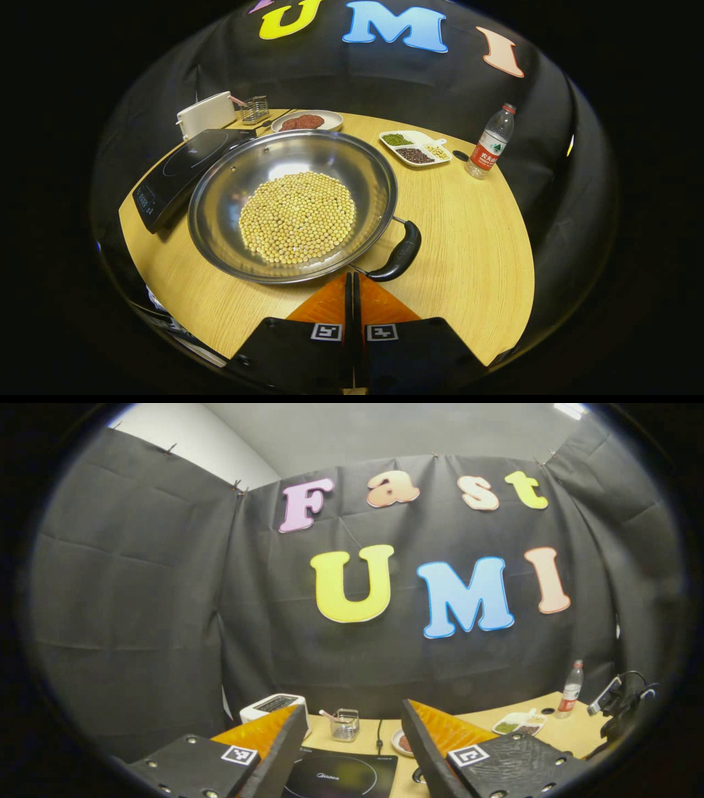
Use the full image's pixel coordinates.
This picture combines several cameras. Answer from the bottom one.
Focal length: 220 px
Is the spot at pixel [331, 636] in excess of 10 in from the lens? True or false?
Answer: True
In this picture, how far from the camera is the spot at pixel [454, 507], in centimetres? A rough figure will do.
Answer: Roughly 82 cm.
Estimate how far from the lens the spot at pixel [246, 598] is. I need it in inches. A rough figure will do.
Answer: It's 37 in away.
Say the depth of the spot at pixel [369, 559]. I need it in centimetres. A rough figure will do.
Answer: Roughly 86 cm from the viewpoint.
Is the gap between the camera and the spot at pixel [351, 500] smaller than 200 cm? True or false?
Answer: True
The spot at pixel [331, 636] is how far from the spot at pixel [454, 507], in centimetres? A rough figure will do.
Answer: Around 82 cm, point to point.
